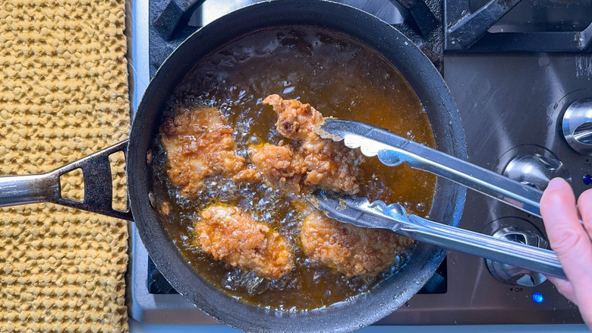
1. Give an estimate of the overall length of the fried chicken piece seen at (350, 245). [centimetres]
10.0
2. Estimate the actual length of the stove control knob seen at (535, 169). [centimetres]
6.1
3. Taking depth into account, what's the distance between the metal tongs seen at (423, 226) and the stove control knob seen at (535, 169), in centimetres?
14.7
